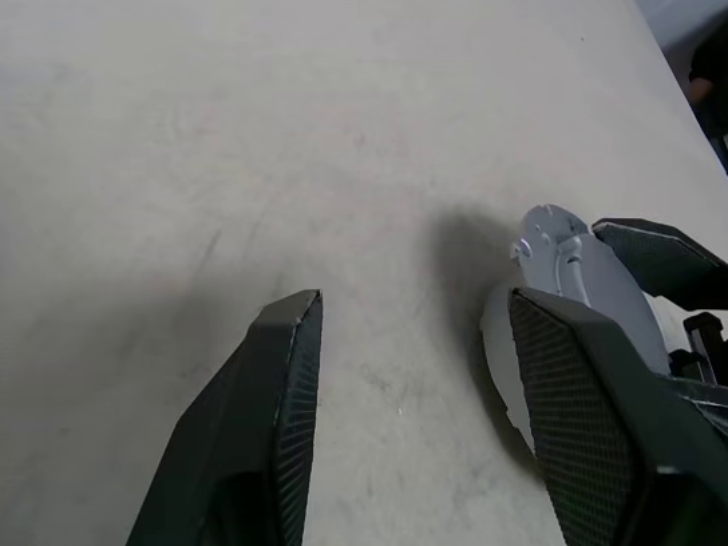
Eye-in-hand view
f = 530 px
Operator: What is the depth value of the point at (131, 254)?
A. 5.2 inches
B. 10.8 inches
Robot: A
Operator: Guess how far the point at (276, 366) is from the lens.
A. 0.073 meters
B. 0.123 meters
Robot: A
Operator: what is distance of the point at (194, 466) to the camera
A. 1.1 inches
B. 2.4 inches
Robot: B
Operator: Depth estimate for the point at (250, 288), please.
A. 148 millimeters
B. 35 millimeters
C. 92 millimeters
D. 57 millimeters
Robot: A
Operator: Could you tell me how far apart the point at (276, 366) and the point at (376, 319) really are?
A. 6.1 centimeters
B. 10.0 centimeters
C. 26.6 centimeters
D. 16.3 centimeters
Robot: B
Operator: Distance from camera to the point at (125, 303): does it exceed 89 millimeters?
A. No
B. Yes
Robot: B
